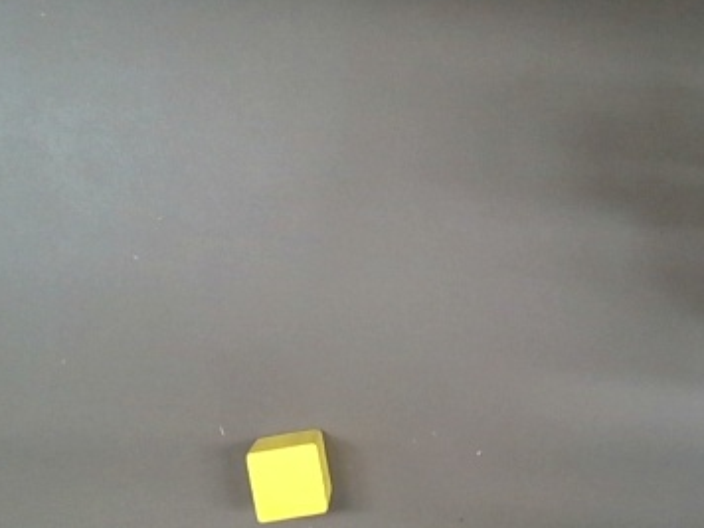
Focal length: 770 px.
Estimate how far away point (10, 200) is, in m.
0.562
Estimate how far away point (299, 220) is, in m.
0.557
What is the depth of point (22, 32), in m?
0.553
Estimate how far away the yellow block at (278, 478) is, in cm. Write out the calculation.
True span ≈ 5.4 cm
Endpoints: (250, 483), (328, 470)
Span in pixels = sqrt((328 - 250)^2 + (483 - 470)^2) = 79 px
Distance from the camera = focal length * true span / span in pixels = 770 * 5.4 / 79 = 52.6 cm
